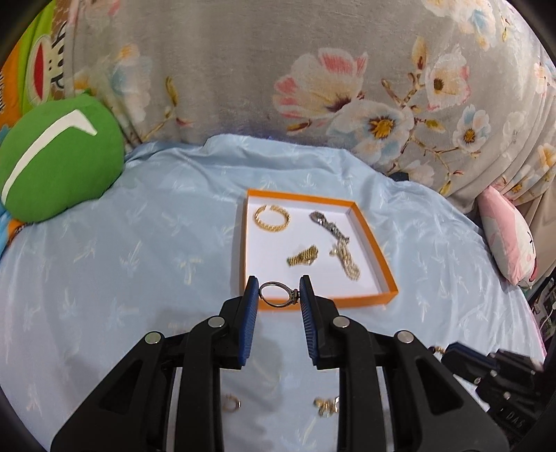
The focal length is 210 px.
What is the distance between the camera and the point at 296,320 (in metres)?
0.231

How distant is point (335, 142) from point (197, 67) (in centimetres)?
35.2

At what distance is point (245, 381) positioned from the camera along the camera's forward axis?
0.545ft

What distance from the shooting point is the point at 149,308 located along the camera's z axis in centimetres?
19.8

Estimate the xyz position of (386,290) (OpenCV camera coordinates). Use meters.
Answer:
(0.158, 0.094, 0.271)

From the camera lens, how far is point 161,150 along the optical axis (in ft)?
1.401

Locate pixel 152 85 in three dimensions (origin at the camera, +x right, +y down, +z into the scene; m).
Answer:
(-0.262, -0.292, 0.318)

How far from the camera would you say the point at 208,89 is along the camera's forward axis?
0.351 meters

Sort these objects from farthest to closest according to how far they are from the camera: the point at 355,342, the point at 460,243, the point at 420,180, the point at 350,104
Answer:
the point at 420,180 > the point at 460,243 > the point at 350,104 > the point at 355,342

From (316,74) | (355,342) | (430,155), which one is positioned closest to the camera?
(355,342)

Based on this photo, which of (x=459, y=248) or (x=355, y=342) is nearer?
(x=355, y=342)

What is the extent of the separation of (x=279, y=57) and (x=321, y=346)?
0.431m

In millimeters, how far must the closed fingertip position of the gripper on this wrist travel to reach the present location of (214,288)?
140

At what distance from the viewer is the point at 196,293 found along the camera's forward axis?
0.753ft

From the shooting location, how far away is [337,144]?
0.474 meters

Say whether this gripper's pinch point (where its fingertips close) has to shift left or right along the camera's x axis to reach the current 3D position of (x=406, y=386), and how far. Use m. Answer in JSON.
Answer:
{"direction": "right", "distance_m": 0.040}

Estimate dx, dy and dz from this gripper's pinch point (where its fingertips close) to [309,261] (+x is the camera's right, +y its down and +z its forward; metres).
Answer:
(0.045, 0.017, 0.169)

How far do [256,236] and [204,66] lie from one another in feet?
1.115

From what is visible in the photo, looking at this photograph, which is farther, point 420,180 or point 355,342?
point 420,180

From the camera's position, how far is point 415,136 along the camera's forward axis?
0.432m

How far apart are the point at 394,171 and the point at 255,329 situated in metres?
0.558

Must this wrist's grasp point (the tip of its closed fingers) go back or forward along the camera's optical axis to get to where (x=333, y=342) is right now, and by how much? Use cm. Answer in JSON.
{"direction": "back", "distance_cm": 6.0}

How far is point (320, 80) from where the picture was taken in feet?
1.129

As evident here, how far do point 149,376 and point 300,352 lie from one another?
0.628 ft

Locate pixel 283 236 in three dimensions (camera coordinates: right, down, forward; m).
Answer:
(0.008, 0.017, 0.331)

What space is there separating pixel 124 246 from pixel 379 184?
501mm

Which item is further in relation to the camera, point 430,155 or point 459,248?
point 430,155
